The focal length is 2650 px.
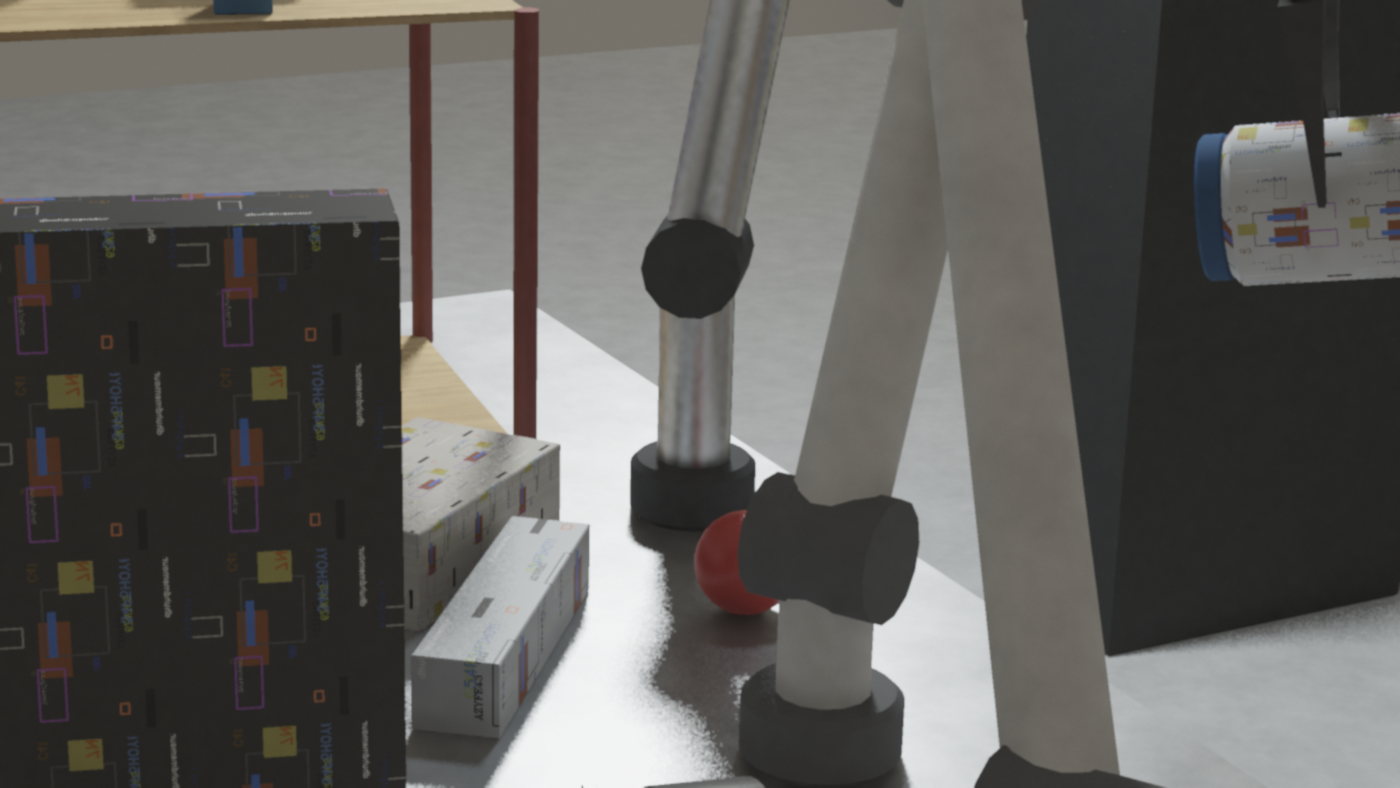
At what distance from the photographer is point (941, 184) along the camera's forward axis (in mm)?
1191

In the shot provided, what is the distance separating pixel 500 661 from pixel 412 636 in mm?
135

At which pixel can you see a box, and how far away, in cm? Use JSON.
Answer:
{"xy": [500, 628], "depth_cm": 132.3}

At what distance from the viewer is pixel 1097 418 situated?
328.0 centimetres

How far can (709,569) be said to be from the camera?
4.670 feet

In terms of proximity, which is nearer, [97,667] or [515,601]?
[97,667]

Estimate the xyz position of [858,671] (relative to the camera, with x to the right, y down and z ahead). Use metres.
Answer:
(0.075, 0.131, 1.257)

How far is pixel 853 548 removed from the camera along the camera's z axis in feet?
3.991

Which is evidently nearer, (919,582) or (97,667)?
(97,667)

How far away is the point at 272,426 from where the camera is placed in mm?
1131

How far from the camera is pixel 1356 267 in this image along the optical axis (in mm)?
1452

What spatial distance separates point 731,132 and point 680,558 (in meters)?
0.245

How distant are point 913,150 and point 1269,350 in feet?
7.050

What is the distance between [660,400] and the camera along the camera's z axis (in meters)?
1.561

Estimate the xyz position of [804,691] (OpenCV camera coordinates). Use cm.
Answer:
(4.9, 14.1, 125.6)

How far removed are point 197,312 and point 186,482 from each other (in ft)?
0.249

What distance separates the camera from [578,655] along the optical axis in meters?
1.391
